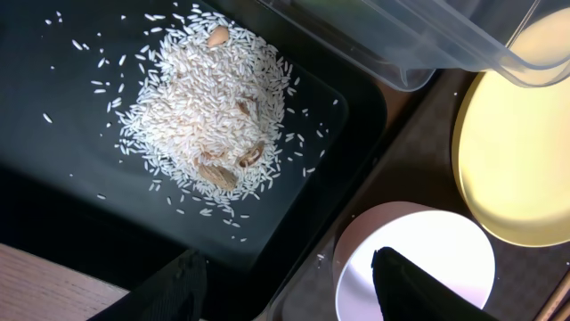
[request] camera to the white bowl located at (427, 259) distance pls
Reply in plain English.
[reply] The range from the camera to the white bowl located at (427, 259) is 0.239 meters.
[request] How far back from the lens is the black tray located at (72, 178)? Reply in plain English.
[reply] Along the camera's viewing axis, the black tray located at (72, 178) is 0.194 meters out.
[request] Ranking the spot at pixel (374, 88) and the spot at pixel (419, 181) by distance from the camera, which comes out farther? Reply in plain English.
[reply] Between the spot at pixel (374, 88) and the spot at pixel (419, 181), the greater distance from the camera belongs to the spot at pixel (419, 181).
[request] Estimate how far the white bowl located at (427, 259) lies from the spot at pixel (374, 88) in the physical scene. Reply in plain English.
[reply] The straight-line distance between the spot at pixel (374, 88) and the white bowl located at (427, 259) is 0.156 meters.
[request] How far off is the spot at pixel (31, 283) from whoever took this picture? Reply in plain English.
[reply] The picture puts the spot at pixel (31, 283) at a depth of 0.212 meters.
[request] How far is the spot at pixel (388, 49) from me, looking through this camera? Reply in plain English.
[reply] The distance between the lens and the spot at pixel (388, 49) is 0.197 meters.
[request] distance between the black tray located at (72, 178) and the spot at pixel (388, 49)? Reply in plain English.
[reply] In the real scene, the black tray located at (72, 178) and the spot at pixel (388, 49) are separated by 0.232 meters, point to point.
